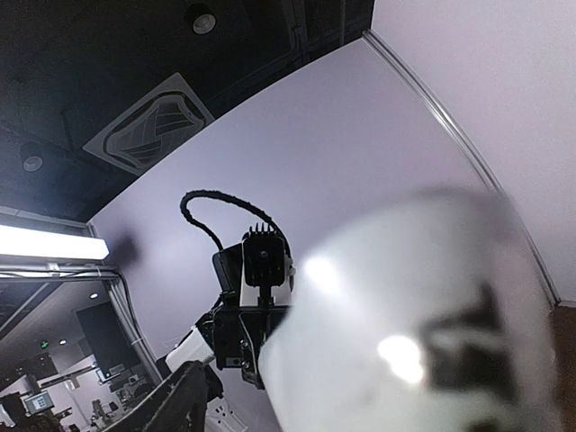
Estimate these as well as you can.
1. Give me the range from the camera to the surface at [150, 119]. Answer in cm.
235.9
2. What is the distance between the surface at [198, 389] and the surface at [150, 119], measured point to point (cm)?
270.9
3. Camera distance of the surface at [198, 389] (cm)?
8.9
4. Can you tell me whether the surface at [217, 54] or the surface at [465, 118] is closer to the camera?
surface at [465, 118]
